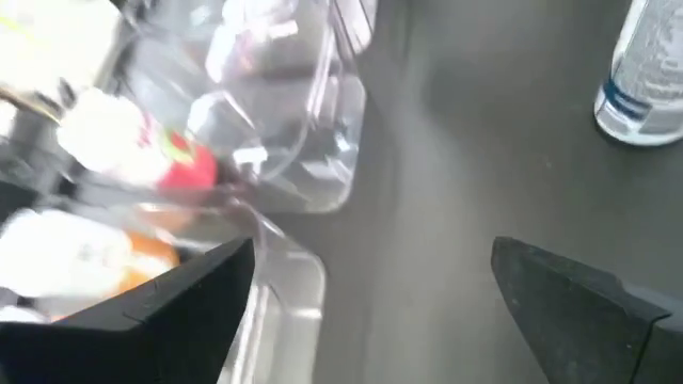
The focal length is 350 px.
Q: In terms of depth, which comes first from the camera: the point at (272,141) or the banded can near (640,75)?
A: The closer one is the banded can near (640,75).
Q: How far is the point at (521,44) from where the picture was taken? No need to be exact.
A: I'd say 0.29 meters.
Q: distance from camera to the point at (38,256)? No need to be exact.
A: About 0.24 meters from the camera.
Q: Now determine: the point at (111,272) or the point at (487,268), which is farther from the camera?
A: My answer is the point at (111,272).
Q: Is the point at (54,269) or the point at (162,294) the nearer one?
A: That would be the point at (162,294).
